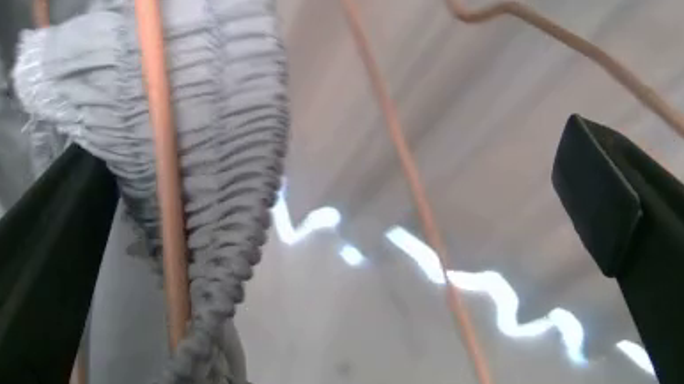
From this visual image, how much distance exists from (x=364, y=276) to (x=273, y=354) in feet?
0.906

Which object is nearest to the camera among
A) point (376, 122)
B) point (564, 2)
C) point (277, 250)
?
point (564, 2)

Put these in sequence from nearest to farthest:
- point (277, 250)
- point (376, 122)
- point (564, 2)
1. point (564, 2)
2. point (376, 122)
3. point (277, 250)

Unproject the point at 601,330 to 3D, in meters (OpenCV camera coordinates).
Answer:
(0.585, 0.311, 1.371)

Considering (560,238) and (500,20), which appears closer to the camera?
(500,20)

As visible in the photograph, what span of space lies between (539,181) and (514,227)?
13.9cm

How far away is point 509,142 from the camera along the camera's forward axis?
0.978 metres

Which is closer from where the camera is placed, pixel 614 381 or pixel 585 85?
pixel 585 85

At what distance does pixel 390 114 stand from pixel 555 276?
541mm

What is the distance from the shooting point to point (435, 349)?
129.2 centimetres

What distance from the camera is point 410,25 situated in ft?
2.772

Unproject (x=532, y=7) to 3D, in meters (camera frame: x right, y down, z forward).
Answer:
(0.257, -0.250, 0.783)

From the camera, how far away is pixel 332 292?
1.253 m

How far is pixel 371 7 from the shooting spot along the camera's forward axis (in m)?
0.841

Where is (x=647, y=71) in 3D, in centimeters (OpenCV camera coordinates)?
(42.7, -17.0, 82.5)

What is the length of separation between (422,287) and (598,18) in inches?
29.07

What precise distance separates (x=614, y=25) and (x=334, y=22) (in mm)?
389

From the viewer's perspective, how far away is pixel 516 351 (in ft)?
4.522

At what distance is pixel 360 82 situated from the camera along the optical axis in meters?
0.946

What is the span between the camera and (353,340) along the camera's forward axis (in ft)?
3.998

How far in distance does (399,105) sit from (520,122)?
0.634 ft

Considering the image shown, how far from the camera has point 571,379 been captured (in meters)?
1.411
